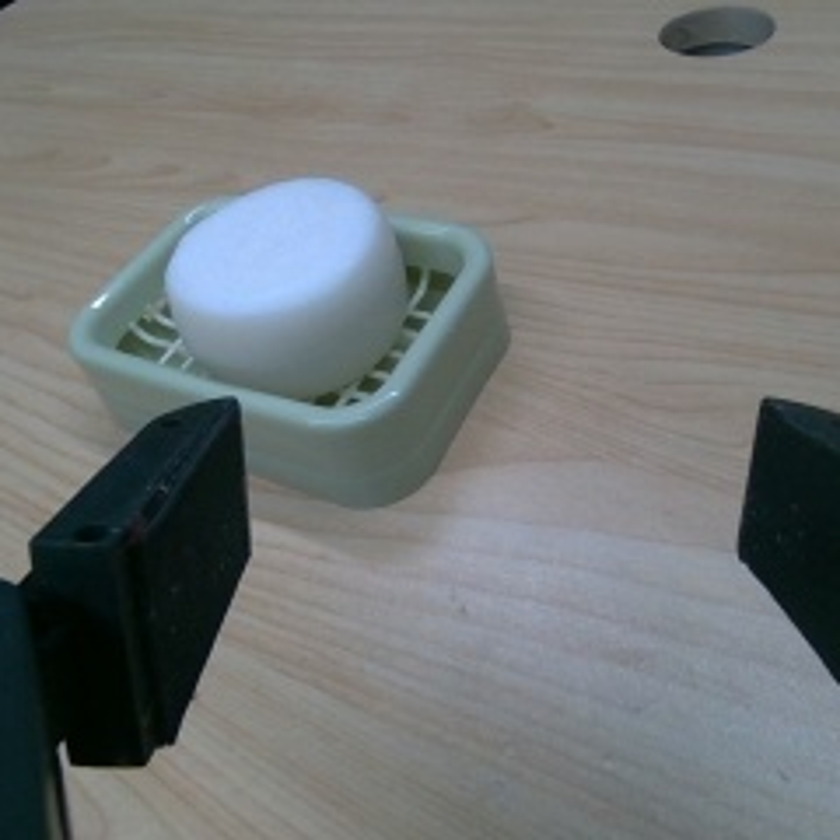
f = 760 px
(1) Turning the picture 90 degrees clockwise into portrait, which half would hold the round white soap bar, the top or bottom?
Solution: Top
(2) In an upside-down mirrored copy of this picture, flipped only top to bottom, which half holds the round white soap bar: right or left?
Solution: Left
